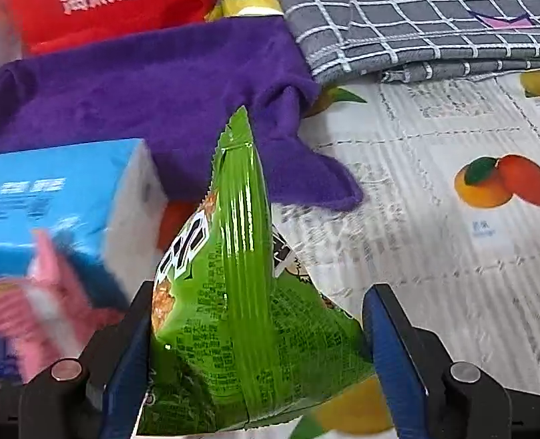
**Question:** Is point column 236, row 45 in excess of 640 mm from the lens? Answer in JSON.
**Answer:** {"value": false}

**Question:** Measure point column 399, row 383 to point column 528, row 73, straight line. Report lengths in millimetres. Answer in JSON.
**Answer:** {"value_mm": 390}

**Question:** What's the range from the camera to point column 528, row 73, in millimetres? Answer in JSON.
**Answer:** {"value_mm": 337}

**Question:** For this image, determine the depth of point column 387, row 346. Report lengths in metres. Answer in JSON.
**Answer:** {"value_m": 0.09}

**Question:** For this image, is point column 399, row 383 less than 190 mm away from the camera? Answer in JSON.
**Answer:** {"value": true}

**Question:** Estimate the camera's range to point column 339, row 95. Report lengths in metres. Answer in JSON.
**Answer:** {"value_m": 0.33}

